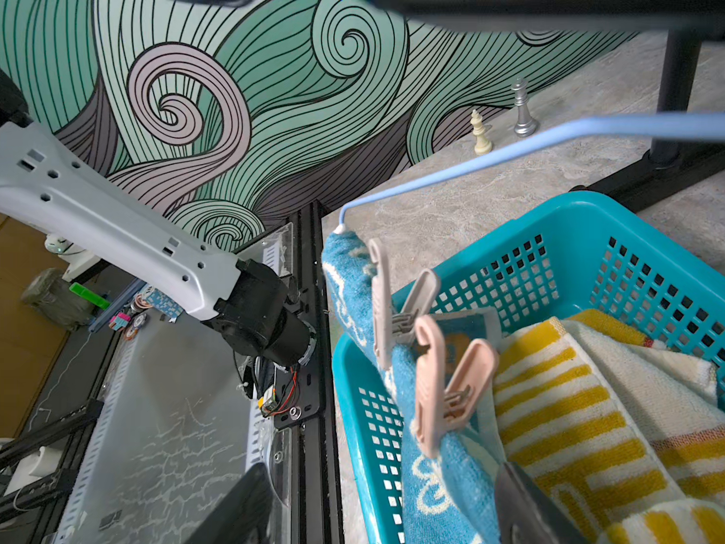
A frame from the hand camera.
Prompt: Where does the striped towel @ (611,410) sit laterally compared with the fingertips?
Response: 14.2 cm to the right

Prompt: The teal basket @ (682,269) is the target. How far do I shift sideways and vertically to align?
Response: 19.7 cm to the right / 0.5 cm up

Prompt: What is the distance between the camera and the teal basket @ (682,269)?
Response: 21.5 cm

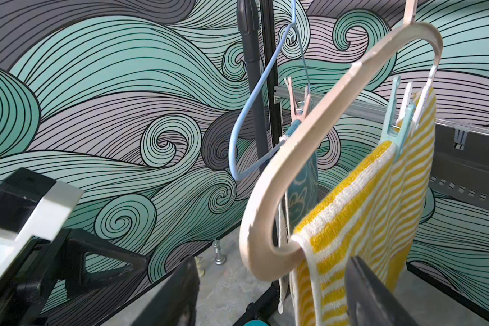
Prompt: Where does the yellow striped towel @ (364,218) sit laterally compared with the fingertips?
Response: 7.2 cm to the right

Prompt: What is the distance between the camera and the yellow striped towel @ (364,218)?
Response: 18.4 cm

